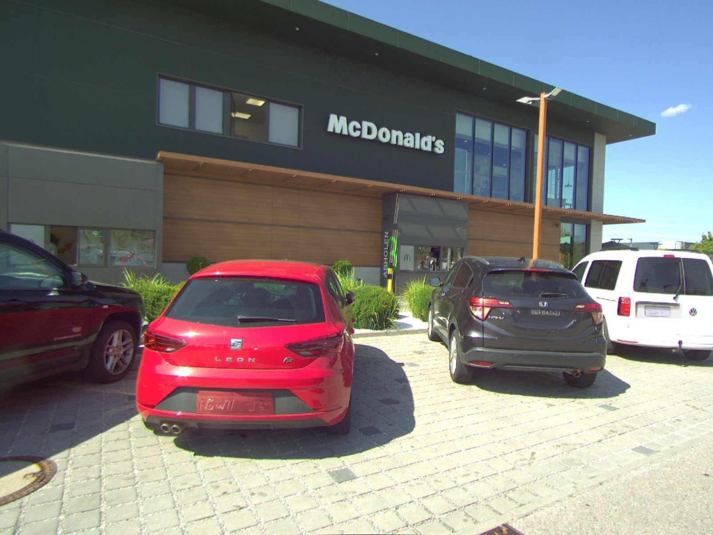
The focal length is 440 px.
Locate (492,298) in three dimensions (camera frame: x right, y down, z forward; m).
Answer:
(1.58, 0.34, 5.04)

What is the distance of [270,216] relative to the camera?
15.5m

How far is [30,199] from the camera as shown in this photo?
11338mm

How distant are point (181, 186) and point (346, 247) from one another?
616cm

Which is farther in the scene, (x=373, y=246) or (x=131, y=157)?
(x=373, y=246)

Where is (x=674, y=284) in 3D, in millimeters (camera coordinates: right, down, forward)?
(5153, 263, 6914)

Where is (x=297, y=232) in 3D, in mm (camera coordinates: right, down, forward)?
(-2115, -1212, 15991)

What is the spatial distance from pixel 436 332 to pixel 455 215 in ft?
35.9

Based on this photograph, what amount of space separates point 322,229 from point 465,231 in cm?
718

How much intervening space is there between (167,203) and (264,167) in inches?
126

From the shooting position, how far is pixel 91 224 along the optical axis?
1201cm

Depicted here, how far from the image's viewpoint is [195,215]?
1428cm

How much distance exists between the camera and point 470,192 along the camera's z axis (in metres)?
17.9

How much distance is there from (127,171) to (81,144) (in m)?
1.77

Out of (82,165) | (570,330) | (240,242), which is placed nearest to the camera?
(570,330)

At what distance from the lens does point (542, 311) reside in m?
4.96

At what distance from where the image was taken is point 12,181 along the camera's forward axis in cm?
1113

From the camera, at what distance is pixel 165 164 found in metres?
13.8

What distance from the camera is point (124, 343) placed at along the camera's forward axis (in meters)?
5.24

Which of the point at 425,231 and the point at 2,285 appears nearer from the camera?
the point at 2,285

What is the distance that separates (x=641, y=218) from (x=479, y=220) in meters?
11.4

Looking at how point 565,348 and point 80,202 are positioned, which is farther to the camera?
point 80,202

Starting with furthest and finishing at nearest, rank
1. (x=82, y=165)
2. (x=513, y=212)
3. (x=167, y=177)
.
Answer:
(x=513, y=212)
(x=167, y=177)
(x=82, y=165)
